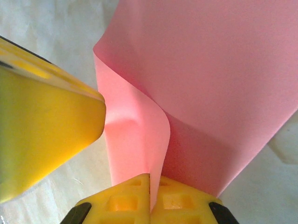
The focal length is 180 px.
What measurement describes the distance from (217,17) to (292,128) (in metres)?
0.051

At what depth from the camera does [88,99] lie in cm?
6.5

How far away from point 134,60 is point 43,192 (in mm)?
146

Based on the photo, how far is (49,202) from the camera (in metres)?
0.157

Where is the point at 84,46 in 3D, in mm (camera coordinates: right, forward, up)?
(-43, 121, 44)

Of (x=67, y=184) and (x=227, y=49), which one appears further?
(x=67, y=184)

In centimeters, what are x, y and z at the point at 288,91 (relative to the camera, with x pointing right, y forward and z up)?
(4.8, 6.3, 0.8)

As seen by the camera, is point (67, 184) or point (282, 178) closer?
point (282, 178)

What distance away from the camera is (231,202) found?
7.5 cm

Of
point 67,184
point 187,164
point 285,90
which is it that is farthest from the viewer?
point 67,184

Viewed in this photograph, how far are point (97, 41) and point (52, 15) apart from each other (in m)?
0.059

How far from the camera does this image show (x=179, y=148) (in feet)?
0.282

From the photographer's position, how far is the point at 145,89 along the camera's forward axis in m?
0.094

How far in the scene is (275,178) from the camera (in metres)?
0.066

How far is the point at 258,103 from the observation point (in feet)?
0.222

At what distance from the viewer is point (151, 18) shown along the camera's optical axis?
0.301 ft

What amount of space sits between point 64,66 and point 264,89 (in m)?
0.128
